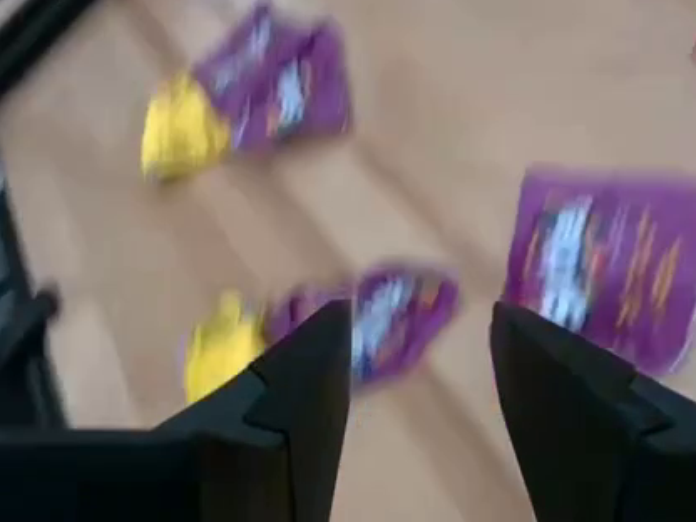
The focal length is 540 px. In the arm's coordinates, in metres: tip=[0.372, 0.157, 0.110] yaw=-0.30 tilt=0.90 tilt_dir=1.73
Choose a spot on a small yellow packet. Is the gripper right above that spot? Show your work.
Small yellow packet: at (188, 131)
Where the gripper would land: (553, 386)
Gap right in the image ≈ -0.201 m
Gap up in the image ≈ 0.166 m
Image right, in the arm's axes = (cos(yaw), sin(yaw)) = (cos(-0.30), sin(-0.30)) = (0.955, -0.296)
Image up, in the arm's axes = (-sin(yaw), cos(yaw)) = (0.296, 0.955)
Move = gap right × image right + gap up × image up = -0.201 × (0.955, -0.296) + 0.166 × (0.296, 0.955) = (-0.143, 0.218) m
New position = tip + move = (0.372, 0.157) + (-0.143, 0.218) = (0.229, 0.375) m
Length of the move = √((-0.143)² + 0.218²) = 0.261 m
Lined up (within 0.02 m)? 0.261 ≥ 0.02, so no
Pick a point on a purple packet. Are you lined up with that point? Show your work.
Purple packet: at (644, 218)
Where the gripper would land: (553, 386)
Gap right in the image ≈ 0.042 m
Gap up in the image ≈ 0.059 m
Image right, in the arm's axes = (cos(yaw), sin(yaw)) = (cos(-0.30), sin(-0.30)) = (0.955, -0.296)
Image up, in the arm's axes = (-sin(yaw), cos(yaw)) = (0.296, 0.955)
Move = gap right × image right + gap up × image up = 0.042 × (0.955, -0.296) + 0.059 × (0.296, 0.955) = (0.058, 0.044) m
New position = tip + move = (0.372, 0.157) + (0.058, 0.044) = (0.430, 0.201) m
Length of the move = √(0.058² + 0.044²) = 0.073 m
Lined up (within 0.02 m)? 0.073 ≥ 0.02, so no
